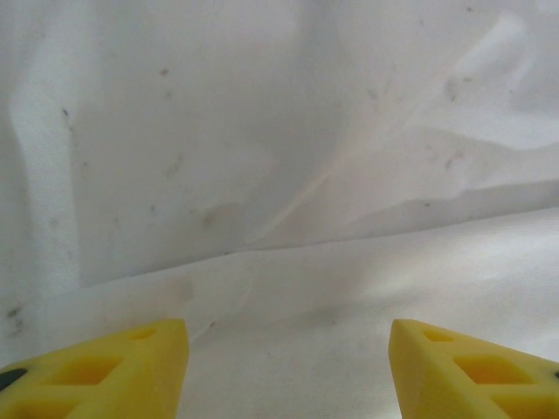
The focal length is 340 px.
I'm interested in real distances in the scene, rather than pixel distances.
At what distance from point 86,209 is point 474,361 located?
11.0 centimetres

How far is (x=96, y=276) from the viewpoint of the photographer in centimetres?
10.6

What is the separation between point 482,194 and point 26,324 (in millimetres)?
155

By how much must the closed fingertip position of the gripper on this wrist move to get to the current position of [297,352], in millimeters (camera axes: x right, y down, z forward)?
(3, 14, 24)

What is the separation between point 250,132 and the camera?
10.7 centimetres

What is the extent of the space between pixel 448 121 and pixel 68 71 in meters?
0.120

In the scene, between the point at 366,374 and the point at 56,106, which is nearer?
the point at 56,106

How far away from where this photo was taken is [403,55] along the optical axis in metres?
0.111

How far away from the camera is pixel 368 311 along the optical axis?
11.8 cm

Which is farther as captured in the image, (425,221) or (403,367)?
(425,221)

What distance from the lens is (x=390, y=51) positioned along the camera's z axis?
11.0cm

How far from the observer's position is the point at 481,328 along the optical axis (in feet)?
0.407

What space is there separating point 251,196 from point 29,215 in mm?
67

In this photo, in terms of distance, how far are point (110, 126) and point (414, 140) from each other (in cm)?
9.7

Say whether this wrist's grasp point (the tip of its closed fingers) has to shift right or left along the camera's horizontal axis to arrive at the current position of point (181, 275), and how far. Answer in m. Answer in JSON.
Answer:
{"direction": "left", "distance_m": 0.034}

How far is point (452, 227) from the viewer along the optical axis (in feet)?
0.390

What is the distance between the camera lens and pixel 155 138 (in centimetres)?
10.4

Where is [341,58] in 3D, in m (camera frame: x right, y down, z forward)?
(0.019, -0.048, 0.108)

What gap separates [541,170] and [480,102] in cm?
3.4

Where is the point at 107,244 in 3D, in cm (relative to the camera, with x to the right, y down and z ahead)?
(-5.5, 1.1, 10.6)

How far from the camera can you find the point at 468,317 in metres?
0.123

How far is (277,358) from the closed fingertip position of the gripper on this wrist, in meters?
0.028

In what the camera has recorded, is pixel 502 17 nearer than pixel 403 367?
No

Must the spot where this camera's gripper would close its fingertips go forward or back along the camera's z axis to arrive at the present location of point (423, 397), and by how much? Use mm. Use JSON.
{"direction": "back", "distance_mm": 20}

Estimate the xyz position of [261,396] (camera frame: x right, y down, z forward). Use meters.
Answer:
(-0.008, 0.064, 0.117)
